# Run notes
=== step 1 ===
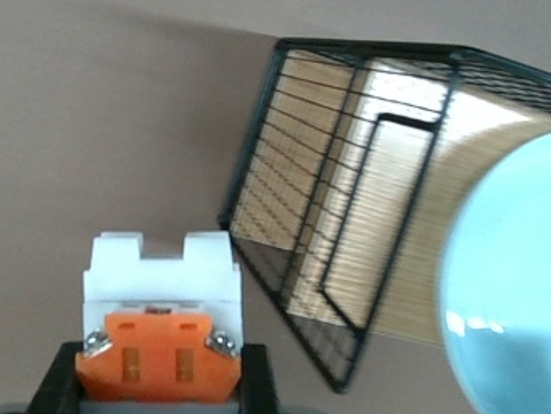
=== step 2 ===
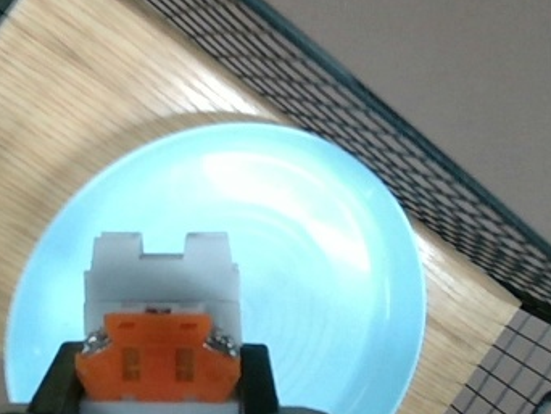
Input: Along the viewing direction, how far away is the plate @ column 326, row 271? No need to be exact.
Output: 291 mm
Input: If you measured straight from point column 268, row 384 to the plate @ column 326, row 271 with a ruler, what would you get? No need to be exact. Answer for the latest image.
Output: 152 mm
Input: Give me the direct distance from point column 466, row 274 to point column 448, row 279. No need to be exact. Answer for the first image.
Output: 14 mm
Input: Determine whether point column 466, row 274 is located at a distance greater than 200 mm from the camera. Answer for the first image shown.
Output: yes
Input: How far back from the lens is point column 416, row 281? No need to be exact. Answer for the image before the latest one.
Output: 378 mm
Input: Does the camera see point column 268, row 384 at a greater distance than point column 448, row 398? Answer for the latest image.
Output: no
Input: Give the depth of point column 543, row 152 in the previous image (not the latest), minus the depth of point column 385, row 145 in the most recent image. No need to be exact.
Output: 151 mm
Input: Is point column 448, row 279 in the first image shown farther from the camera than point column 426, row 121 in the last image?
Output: no
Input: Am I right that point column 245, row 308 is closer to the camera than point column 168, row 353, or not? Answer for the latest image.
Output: no
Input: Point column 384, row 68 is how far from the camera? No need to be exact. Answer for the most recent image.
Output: 465 mm
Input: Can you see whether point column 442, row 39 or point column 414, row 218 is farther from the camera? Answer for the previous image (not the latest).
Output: point column 442, row 39
